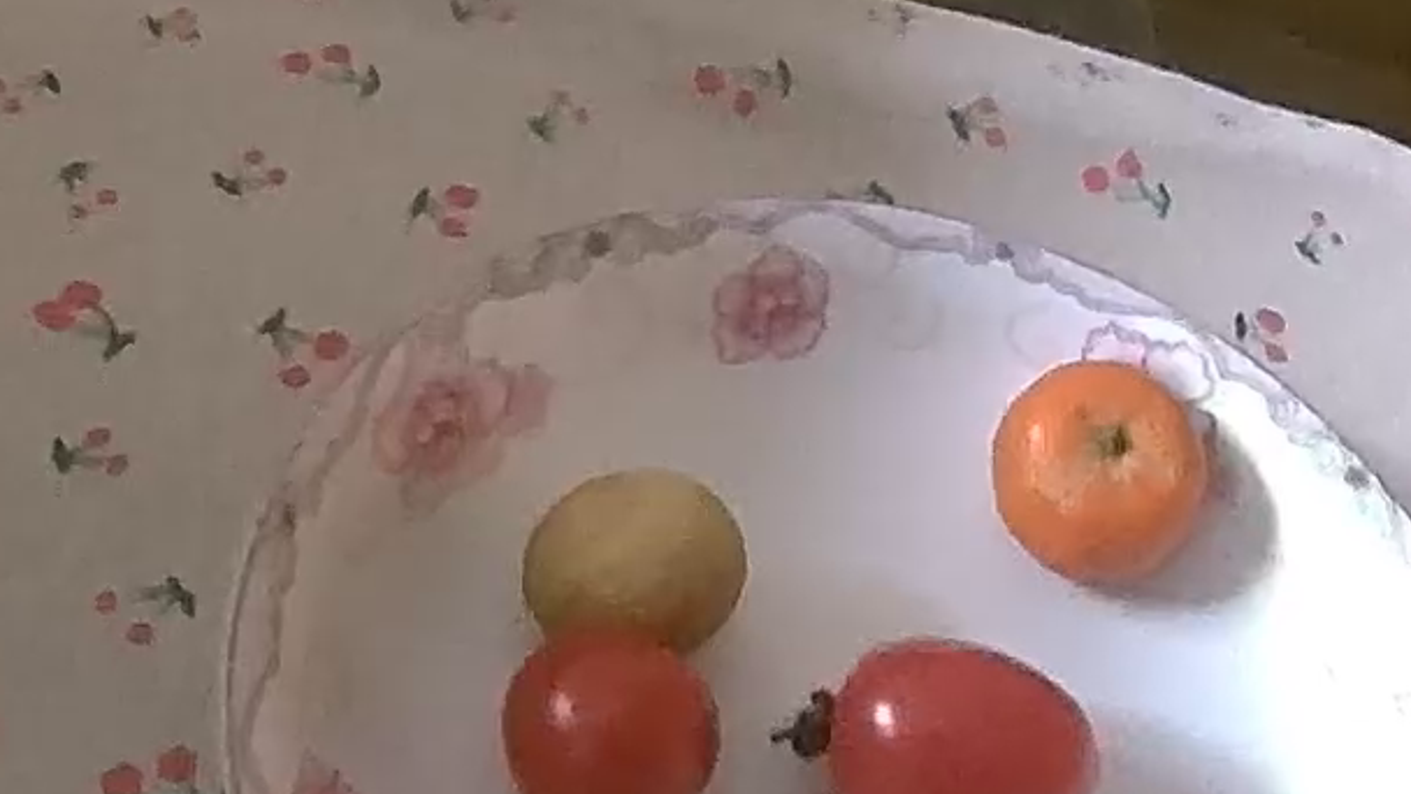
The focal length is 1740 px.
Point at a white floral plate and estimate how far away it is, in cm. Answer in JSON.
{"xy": [1368, 646], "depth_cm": 26.5}
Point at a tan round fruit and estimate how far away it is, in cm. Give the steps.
Position in the image: (637, 558)
Edges: (525, 548), (747, 569)
Size in pixels = √((747 - 525)² + (569 - 548)²) = 223 px
Actual size ≈ 3.1 cm
Depth = focal length × actual size / size in pixels = 1740 × 3.1 / 223 = 24.2 cm
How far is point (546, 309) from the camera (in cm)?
25.4
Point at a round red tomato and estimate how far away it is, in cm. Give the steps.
Position in the image: (606, 732)
Edges: (502, 735), (718, 735)
Size in pixels = 718 - 502 = 216 px
Actual size ≈ 2.8 cm
Depth = focal length × actual size / size in pixels = 1740 × 2.8 / 216 = 22.6 cm
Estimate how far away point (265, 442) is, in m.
0.263
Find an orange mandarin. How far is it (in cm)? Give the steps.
Position in the image: (1101, 472)
Edges: (1015, 399), (1184, 544)
Size in pixels = √((1184 - 1015)² + (544 - 399)²) = 223 px
Actual size ≈ 3.4 cm
Depth = focal length × actual size / size in pixels = 1740 × 3.4 / 223 = 26.5 cm
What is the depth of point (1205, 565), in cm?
27.8
